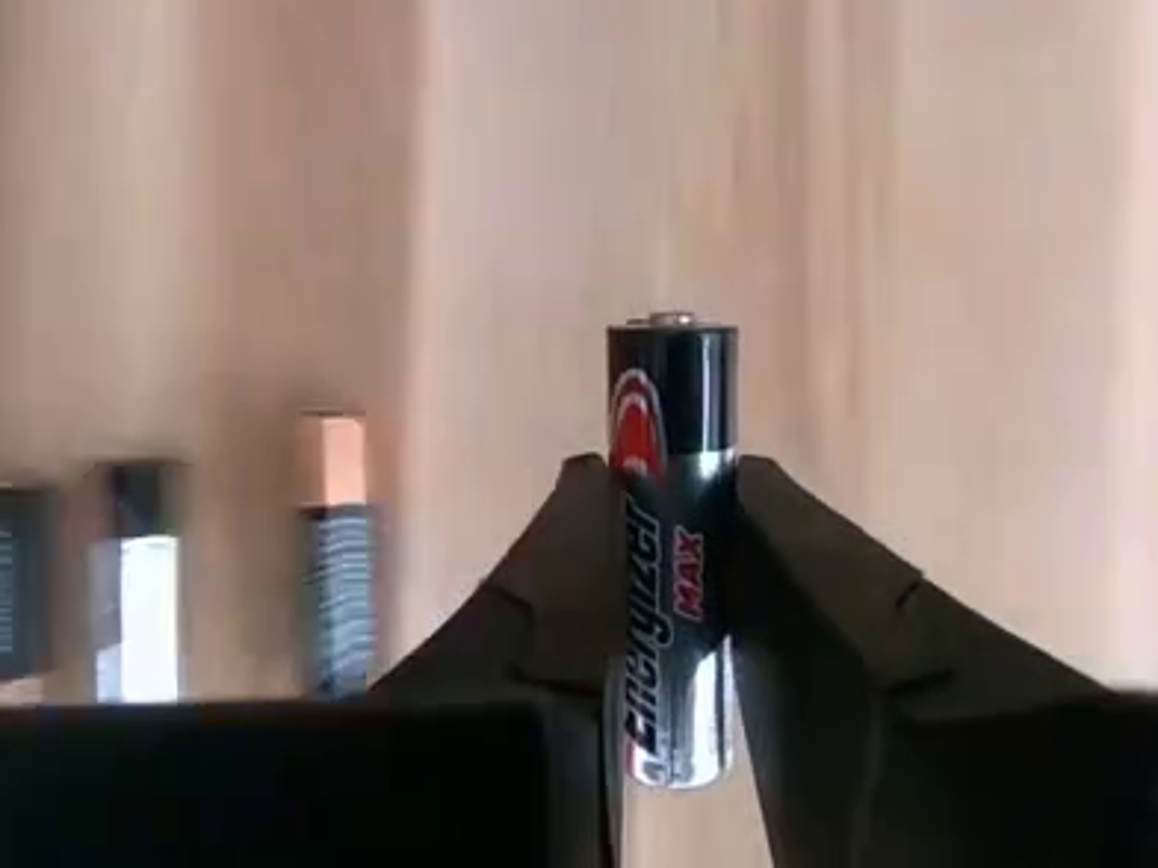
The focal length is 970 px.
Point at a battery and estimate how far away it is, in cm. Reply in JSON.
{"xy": [669, 352], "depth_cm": 9.7}
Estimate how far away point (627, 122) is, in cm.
18.0
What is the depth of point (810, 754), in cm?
7.1
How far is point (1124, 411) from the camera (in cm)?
18.5
